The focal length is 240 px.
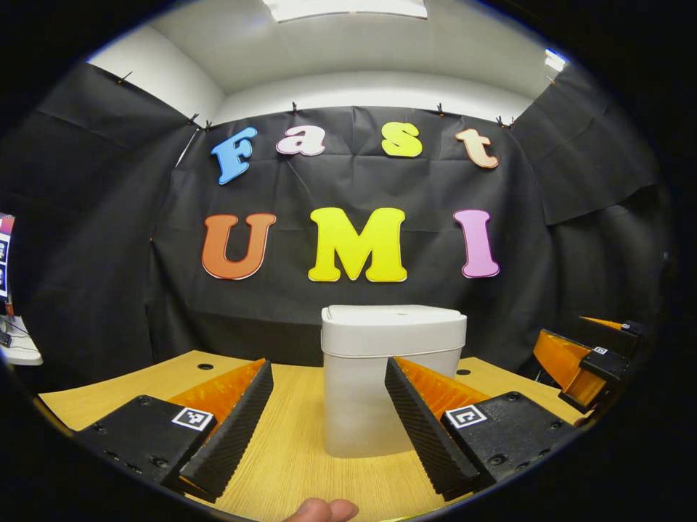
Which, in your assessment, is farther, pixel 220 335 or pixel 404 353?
pixel 220 335

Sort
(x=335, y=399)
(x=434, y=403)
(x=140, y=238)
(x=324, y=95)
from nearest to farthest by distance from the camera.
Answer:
(x=434, y=403), (x=335, y=399), (x=140, y=238), (x=324, y=95)

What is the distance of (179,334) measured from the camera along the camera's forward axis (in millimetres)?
687

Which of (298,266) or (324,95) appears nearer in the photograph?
(298,266)

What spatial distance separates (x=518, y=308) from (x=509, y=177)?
2.098 feet

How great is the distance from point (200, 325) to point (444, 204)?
107.9cm

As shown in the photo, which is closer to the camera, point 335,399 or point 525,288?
point 335,399

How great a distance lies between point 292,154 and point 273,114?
1.278ft

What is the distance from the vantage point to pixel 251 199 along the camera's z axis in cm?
84.9

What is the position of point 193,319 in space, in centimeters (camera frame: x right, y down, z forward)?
(-57.6, 24.8, 70.0)

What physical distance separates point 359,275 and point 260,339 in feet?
1.398

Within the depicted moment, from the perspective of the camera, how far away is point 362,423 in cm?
23.5

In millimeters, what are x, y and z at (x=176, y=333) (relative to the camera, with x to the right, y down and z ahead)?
(-669, 322, 684)

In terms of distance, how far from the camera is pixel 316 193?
2.786 ft

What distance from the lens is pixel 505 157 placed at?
817 millimetres

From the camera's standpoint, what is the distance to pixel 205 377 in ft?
1.556

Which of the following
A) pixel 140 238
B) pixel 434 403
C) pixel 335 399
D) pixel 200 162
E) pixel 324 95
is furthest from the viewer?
pixel 324 95

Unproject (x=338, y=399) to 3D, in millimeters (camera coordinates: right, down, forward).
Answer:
(-9, 194, 240)

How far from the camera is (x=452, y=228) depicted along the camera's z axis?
81.6 cm

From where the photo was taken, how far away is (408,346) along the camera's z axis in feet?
0.806

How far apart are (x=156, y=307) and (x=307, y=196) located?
31.21 inches

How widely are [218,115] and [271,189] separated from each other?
0.949 meters

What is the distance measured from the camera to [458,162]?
34.10 inches
